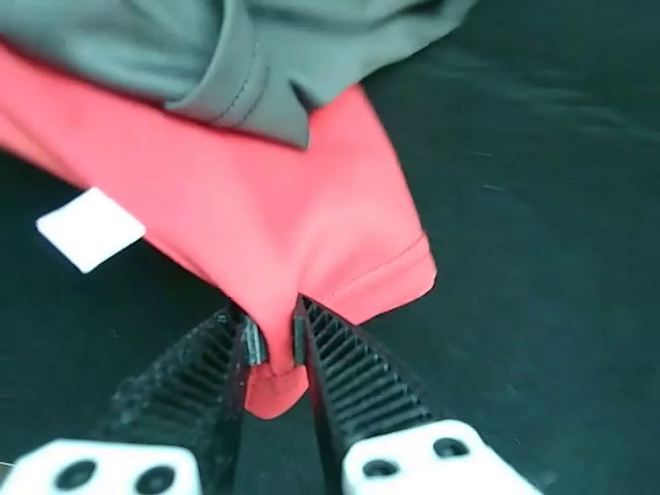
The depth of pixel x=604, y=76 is 20.2 cm.
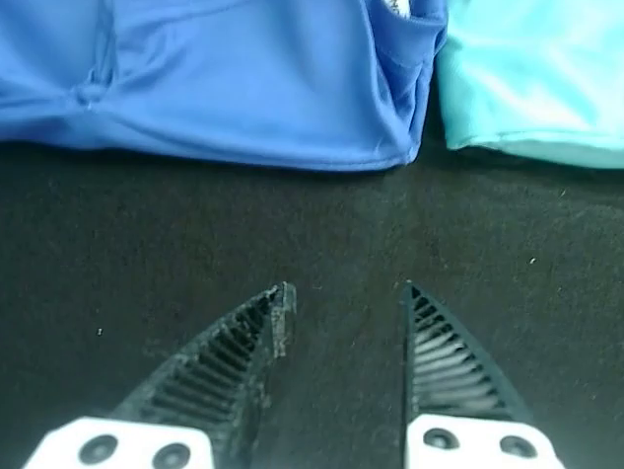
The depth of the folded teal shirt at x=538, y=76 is 20.0 cm.
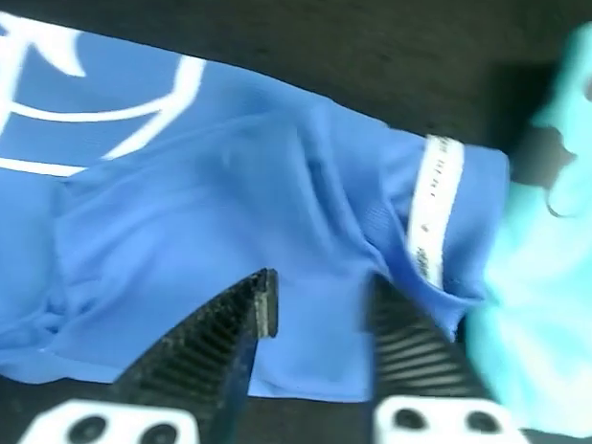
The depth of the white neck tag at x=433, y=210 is 14.5 cm.
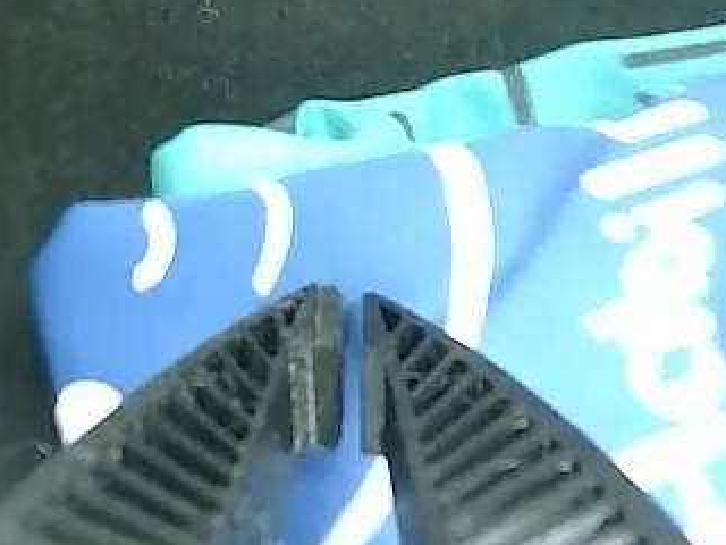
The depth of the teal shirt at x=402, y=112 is 15.3 cm.
